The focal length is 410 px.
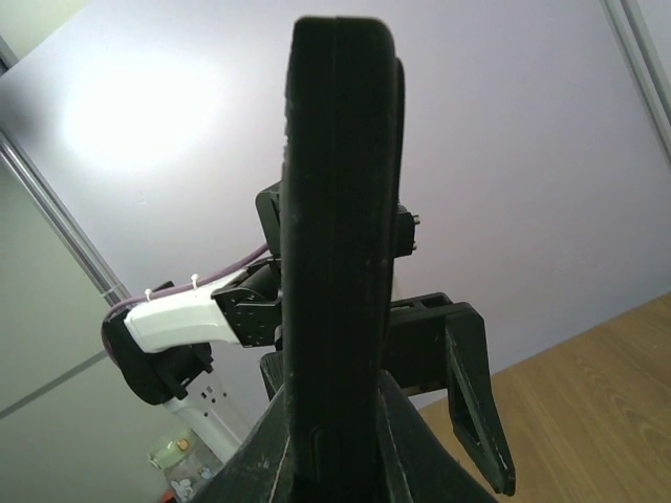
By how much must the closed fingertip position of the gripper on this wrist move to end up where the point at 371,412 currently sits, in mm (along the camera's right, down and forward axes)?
(5, -9, -35)

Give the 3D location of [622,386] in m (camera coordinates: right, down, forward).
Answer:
(0.407, 0.190, 0.579)

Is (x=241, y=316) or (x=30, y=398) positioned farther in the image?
(x=30, y=398)

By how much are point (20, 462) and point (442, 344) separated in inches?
47.84

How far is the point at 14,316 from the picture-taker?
0.88 meters

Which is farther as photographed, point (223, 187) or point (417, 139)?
point (223, 187)

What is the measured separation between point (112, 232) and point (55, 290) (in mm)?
204

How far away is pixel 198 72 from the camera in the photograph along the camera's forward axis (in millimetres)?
707

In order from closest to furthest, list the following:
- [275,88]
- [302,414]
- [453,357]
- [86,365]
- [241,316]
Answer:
[302,414]
[453,357]
[241,316]
[275,88]
[86,365]

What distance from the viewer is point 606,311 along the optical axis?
0.76m

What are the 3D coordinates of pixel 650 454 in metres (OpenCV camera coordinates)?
(0.367, 0.236, 0.476)

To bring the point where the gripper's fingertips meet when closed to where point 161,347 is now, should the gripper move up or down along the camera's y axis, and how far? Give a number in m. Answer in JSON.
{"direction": "down", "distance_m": 0.073}

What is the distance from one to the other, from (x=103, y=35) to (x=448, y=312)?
786 millimetres

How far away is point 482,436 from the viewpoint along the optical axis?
0.553ft

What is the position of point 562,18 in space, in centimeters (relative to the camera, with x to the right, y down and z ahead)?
(35.8, -37.3, 64.4)

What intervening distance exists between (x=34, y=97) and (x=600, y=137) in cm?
100.4

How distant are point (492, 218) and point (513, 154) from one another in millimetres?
115

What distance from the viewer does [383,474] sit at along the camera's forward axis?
6.5 cm

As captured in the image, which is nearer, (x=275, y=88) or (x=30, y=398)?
(x=275, y=88)

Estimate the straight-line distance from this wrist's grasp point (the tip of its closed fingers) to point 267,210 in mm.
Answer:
221

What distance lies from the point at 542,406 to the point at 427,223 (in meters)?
0.35

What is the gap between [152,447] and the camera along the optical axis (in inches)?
34.60

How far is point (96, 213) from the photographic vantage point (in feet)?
2.60

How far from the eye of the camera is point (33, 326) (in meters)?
0.88

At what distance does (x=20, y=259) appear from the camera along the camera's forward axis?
33.10 inches

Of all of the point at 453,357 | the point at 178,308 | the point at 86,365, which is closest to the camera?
the point at 453,357

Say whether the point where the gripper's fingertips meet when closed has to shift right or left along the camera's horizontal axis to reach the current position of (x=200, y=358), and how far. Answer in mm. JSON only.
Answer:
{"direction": "left", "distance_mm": 172}
